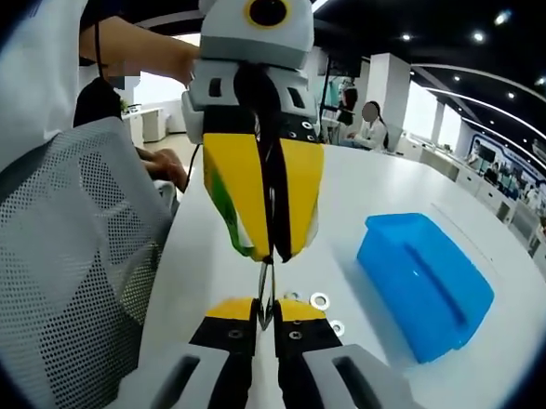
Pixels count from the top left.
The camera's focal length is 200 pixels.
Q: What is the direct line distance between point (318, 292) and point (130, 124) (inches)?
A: Close to 135.5 inches.
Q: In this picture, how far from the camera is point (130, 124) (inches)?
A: Its depth is about 91.7 inches.
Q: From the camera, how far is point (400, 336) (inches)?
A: 4.8 inches or so.
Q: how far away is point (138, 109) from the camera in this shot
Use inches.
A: Point (138, 109) sits about 123.4 inches away.
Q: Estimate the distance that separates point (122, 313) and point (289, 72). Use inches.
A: It's about 9.8 inches.
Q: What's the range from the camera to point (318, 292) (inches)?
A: That's 6.6 inches.
